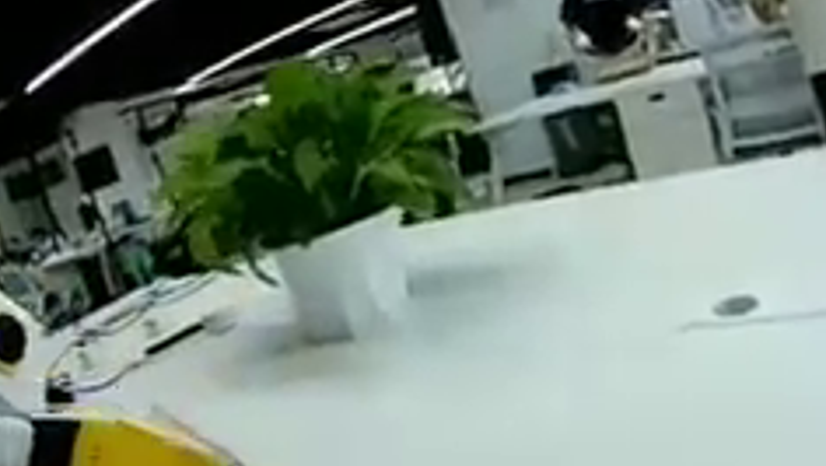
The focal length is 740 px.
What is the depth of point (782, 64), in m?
2.760
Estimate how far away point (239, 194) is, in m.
0.793
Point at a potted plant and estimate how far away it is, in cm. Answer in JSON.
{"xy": [306, 180], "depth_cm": 75.4}
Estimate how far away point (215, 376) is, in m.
0.945
